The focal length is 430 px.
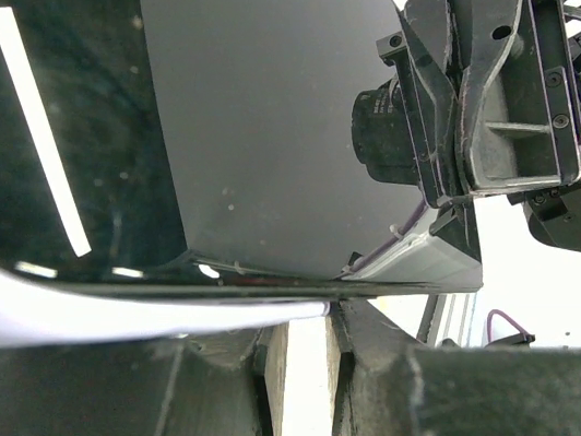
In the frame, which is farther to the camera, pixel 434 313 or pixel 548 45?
pixel 434 313

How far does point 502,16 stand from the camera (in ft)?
0.543

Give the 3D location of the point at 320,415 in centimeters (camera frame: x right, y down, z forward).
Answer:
(3.2, 20.6, 44.2)

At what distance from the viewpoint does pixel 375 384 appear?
4.3 centimetres

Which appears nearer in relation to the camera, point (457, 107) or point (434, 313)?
point (457, 107)

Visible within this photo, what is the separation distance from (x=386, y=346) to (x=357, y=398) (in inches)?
1.08

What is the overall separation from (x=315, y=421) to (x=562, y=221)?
12.05 inches

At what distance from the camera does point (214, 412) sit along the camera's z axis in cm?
4.8

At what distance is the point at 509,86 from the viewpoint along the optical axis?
17.4 cm

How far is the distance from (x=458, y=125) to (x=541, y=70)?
6.2 centimetres

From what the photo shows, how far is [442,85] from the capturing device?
15.9 cm

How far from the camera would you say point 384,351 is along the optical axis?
73mm

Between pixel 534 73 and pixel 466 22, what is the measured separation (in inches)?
1.47

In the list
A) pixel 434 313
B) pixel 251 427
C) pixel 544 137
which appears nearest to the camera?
pixel 251 427

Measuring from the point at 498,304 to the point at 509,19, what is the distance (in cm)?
75.2

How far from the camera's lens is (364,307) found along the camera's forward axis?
10.3 cm

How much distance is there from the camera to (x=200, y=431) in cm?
4.3

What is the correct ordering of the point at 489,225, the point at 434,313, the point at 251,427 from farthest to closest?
1. the point at 489,225
2. the point at 434,313
3. the point at 251,427

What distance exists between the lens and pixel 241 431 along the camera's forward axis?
5.8cm

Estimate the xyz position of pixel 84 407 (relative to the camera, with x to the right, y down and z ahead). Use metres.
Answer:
(-0.015, 0.014, 0.032)

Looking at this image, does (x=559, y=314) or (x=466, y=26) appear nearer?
(x=466, y=26)

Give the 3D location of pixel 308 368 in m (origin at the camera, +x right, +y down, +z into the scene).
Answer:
(0.020, 0.164, 0.464)

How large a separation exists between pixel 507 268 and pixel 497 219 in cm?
10.9
